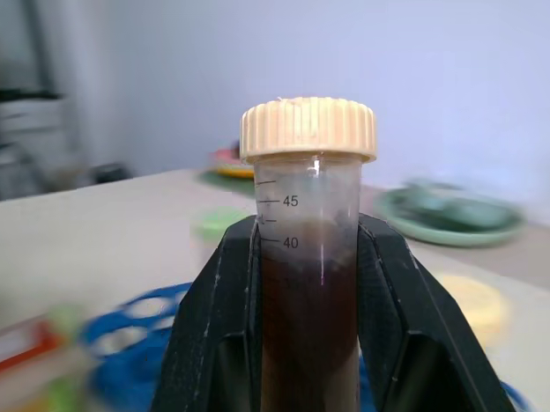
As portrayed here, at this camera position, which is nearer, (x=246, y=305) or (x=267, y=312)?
(x=246, y=305)

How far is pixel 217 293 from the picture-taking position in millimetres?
64

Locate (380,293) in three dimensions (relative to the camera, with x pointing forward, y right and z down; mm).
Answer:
(68, 20, 17)

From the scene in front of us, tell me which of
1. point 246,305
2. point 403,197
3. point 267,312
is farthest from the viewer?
point 403,197

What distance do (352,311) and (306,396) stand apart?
0.02m

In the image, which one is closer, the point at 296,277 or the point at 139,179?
the point at 296,277

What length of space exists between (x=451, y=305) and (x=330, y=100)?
0.05 meters

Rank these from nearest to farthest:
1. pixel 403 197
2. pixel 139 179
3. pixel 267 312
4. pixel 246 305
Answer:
pixel 246 305 → pixel 267 312 → pixel 403 197 → pixel 139 179

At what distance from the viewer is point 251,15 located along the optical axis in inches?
31.52

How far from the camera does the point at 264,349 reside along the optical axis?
8.4 centimetres

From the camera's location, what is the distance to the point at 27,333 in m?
0.28

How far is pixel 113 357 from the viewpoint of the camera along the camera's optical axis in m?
0.20

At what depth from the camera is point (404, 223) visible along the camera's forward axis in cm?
47.7

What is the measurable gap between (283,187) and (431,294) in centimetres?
3.6

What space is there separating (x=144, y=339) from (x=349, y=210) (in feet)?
0.62

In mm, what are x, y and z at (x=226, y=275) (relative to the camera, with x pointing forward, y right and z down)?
(68, -10, 13)

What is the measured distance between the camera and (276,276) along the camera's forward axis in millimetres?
80

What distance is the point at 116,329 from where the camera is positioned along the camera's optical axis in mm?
229

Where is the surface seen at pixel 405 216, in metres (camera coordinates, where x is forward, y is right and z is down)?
(0.496, 0.185, 0.014)

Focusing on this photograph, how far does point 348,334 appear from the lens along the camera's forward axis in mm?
82

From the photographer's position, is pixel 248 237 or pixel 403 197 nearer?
pixel 248 237

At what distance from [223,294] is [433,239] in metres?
0.44
